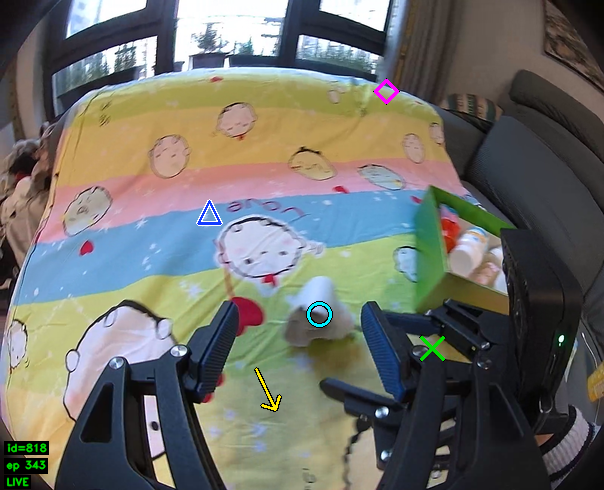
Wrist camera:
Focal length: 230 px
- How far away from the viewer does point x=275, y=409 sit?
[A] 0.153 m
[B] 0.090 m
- A
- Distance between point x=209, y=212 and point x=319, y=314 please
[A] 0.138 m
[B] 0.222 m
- B
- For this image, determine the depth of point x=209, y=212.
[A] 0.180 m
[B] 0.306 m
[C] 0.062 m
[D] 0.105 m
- B
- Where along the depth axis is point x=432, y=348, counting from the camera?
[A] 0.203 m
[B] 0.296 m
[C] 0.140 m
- A
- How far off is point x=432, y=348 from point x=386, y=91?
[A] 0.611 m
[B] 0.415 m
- A
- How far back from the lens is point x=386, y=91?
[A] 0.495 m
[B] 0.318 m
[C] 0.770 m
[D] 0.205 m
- A
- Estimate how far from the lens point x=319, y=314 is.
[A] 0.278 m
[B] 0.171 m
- B
